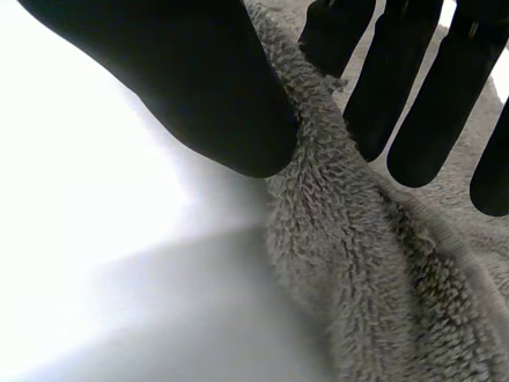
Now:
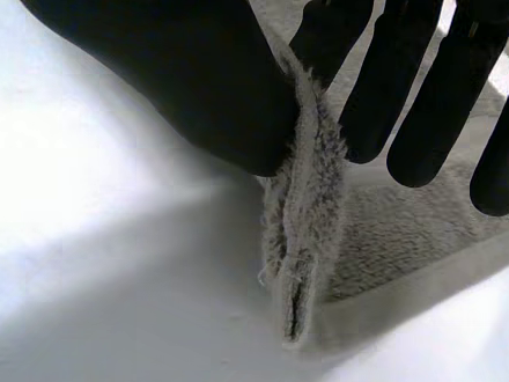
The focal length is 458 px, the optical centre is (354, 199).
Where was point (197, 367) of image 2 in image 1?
out of view
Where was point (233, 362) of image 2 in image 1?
out of view
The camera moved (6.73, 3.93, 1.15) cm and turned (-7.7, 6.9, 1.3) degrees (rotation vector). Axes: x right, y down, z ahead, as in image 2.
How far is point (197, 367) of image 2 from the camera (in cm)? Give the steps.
Match in image 1: out of view, so can't triangulate
Estimated depth ≈ 13.5 cm
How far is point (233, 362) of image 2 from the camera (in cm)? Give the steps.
Match in image 1: out of view, so can't triangulate
Estimated depth ≈ 14.2 cm
